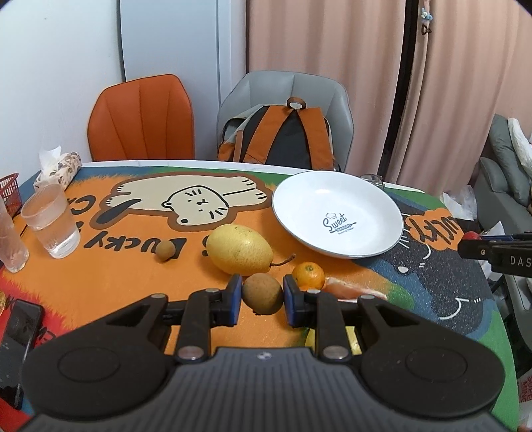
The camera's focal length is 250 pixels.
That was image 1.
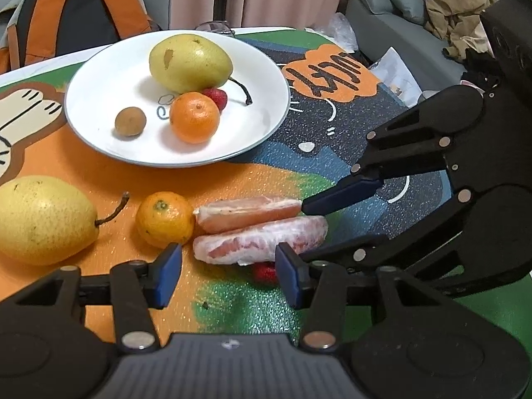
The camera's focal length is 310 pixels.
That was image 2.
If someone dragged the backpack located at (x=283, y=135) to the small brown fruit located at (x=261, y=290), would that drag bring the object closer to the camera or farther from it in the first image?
closer

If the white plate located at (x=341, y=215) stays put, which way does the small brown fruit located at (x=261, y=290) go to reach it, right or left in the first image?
right

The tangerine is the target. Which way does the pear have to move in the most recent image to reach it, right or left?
right

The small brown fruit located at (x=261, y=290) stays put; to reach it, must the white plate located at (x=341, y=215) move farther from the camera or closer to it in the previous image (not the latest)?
closer

